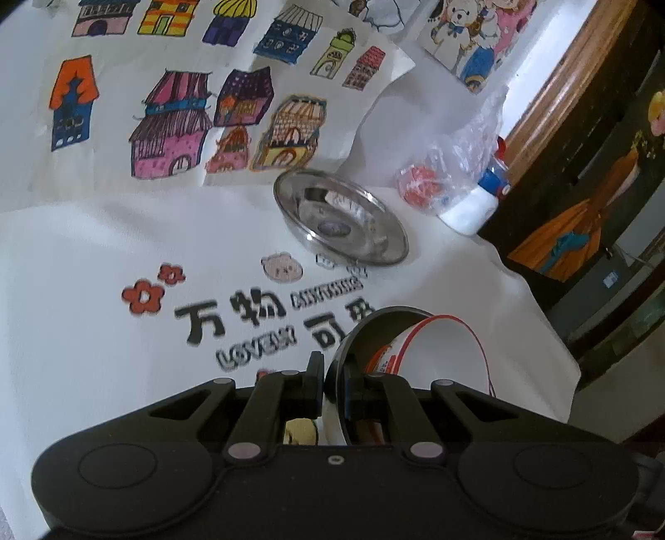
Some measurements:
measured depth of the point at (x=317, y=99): 11.9 inches
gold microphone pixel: not in frame
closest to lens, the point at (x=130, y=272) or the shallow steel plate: the point at (x=130, y=272)
